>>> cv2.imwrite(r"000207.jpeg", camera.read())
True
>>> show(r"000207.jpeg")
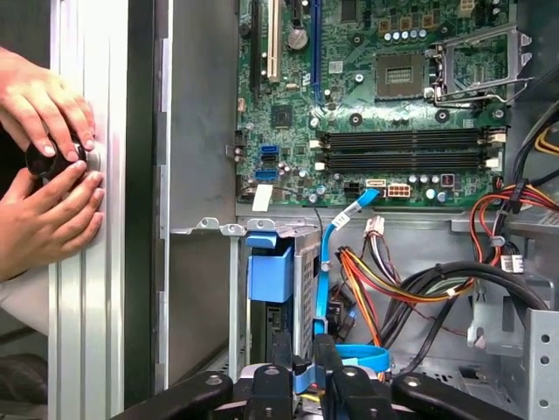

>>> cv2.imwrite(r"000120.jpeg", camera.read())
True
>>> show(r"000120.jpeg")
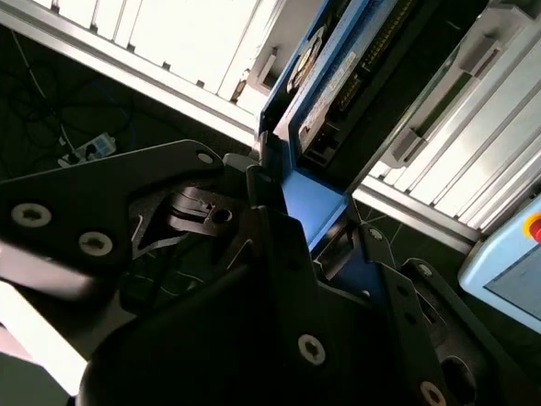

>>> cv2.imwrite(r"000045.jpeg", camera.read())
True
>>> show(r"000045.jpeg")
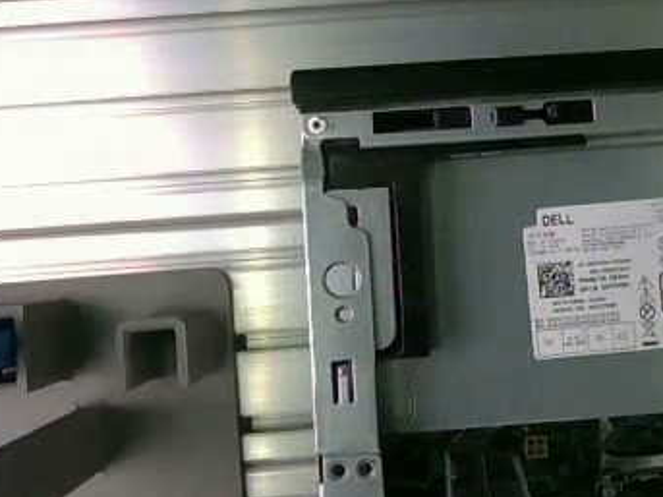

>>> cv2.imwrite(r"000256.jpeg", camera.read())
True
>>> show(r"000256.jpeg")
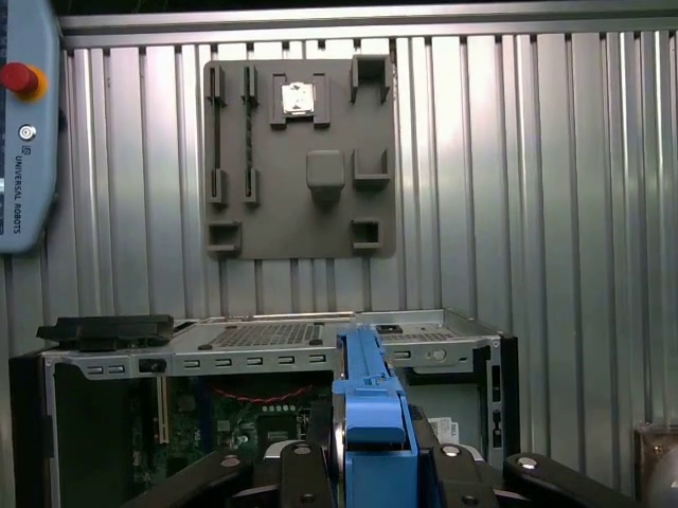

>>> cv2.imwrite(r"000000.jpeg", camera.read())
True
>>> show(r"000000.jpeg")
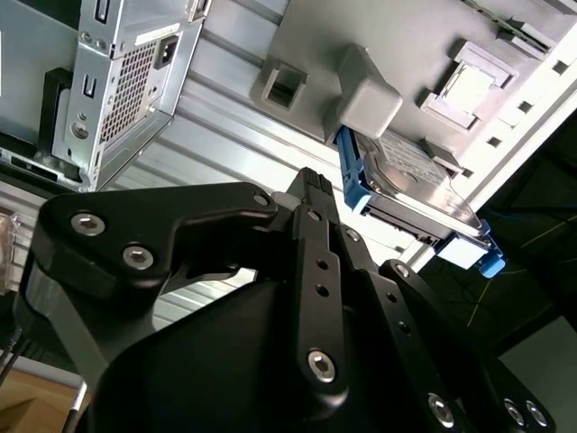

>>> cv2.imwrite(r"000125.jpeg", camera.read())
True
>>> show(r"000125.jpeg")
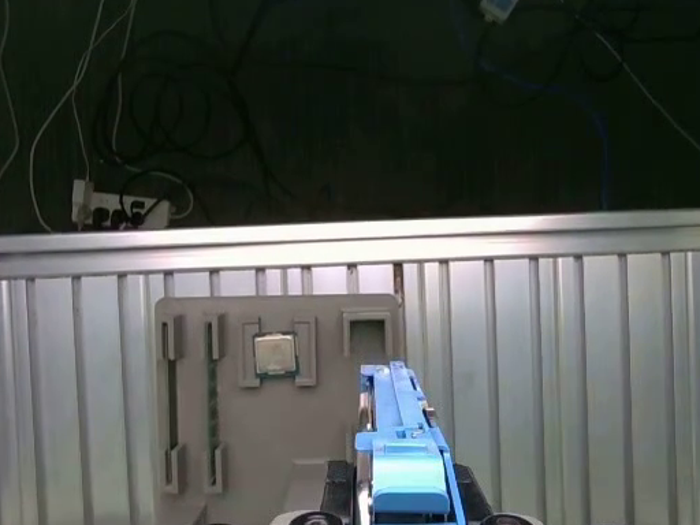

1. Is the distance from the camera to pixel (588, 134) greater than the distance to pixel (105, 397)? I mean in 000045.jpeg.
No.
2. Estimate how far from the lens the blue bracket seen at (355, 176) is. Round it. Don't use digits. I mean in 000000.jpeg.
Twenty-three centimetres.
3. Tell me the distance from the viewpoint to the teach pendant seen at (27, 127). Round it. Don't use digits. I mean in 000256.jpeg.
Forty-two centimetres.
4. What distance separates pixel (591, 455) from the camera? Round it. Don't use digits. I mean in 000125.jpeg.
Forty-six centimetres.
